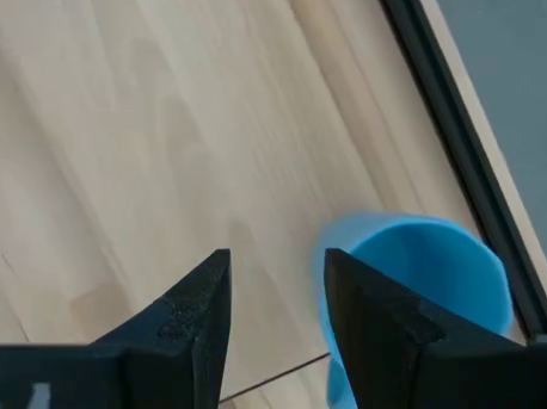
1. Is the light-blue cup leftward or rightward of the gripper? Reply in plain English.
Right!
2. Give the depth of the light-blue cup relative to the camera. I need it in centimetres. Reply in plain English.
24.0 centimetres or so.
